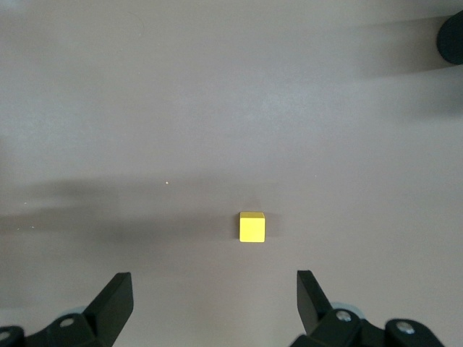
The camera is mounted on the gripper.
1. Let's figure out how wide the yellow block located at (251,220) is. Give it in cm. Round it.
5 centimeters.
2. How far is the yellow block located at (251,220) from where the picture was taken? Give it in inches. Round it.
22 inches.
